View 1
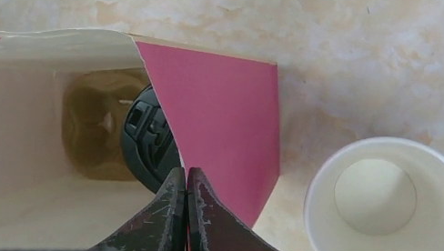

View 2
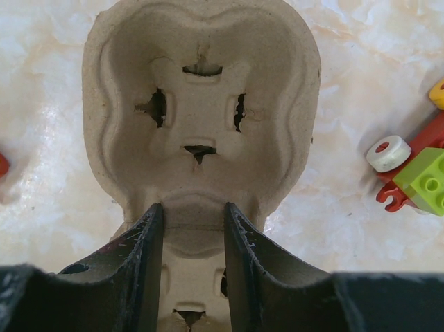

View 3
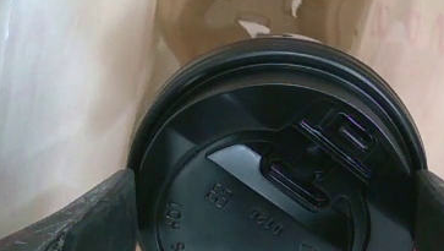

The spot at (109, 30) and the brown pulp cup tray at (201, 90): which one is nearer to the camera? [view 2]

the spot at (109, 30)

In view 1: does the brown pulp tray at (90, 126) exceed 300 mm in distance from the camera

yes

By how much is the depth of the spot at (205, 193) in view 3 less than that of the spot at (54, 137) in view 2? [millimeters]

81 mm

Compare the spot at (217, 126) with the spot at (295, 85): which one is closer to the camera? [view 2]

the spot at (295, 85)

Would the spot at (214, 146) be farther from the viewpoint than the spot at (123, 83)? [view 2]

yes

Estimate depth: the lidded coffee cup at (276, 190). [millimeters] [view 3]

136 mm

